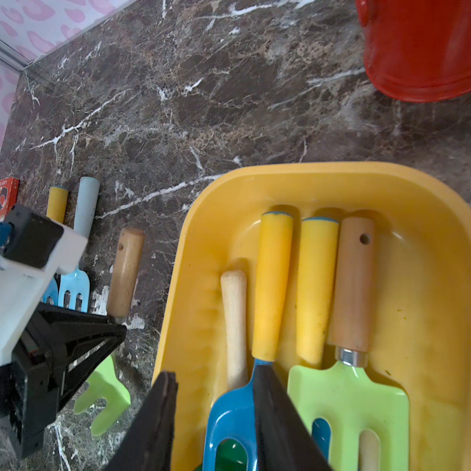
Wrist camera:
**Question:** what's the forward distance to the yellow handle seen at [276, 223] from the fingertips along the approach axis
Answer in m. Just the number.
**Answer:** 0.121

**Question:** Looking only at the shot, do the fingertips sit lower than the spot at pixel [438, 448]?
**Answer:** no

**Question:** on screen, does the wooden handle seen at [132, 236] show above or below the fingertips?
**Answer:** above

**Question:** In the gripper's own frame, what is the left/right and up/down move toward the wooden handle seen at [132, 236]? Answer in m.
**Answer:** left 0.074, then down 0.021

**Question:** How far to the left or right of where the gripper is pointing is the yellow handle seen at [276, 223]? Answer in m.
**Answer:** right 0.047

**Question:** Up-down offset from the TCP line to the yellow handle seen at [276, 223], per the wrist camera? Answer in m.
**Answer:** up 0.007

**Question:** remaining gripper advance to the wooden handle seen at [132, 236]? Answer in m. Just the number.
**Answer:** 0.155

